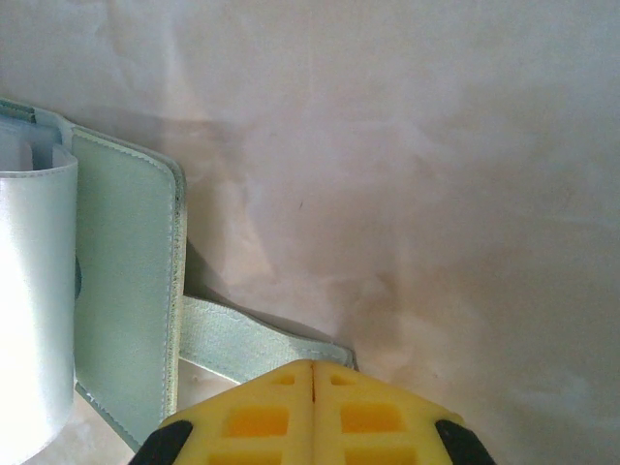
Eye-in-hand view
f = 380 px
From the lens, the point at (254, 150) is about 10 cm away.
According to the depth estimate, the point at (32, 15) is 14 cm from the camera.
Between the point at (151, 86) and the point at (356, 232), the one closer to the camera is the point at (356, 232).
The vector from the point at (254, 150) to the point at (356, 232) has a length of 3 cm.
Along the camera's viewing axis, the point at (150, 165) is 10 cm out.
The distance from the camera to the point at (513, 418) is 8 cm.
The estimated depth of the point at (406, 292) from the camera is 8 cm.
